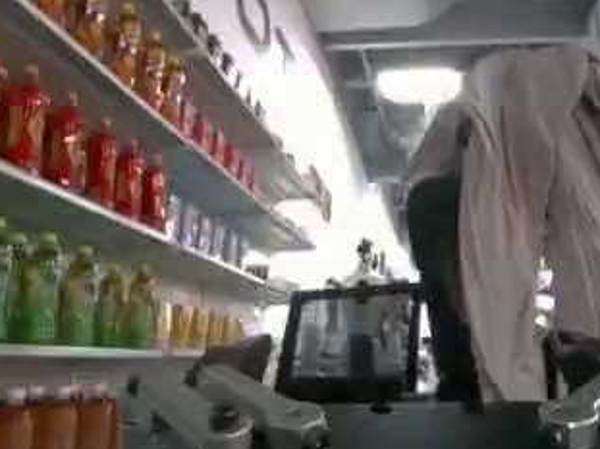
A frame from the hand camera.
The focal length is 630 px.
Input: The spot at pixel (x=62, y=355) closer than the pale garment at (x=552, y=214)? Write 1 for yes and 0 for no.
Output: 0
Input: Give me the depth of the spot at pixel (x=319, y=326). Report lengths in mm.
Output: 1491 millimetres
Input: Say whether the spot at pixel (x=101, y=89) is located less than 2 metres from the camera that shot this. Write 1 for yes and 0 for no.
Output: 1
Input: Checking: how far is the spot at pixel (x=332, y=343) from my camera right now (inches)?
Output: 57.9 inches
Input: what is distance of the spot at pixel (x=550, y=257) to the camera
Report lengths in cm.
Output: 67.3 centimetres
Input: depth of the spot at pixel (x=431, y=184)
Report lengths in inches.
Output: 28.0 inches
